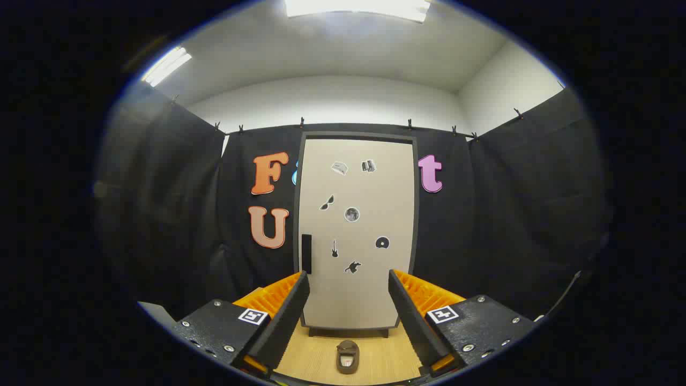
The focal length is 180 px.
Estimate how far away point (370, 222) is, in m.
0.51
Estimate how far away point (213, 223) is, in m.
1.04
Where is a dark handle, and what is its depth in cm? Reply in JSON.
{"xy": [306, 252], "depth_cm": 48.3}
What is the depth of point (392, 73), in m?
1.55
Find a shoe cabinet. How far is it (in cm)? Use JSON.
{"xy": [356, 230], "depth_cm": 51.2}
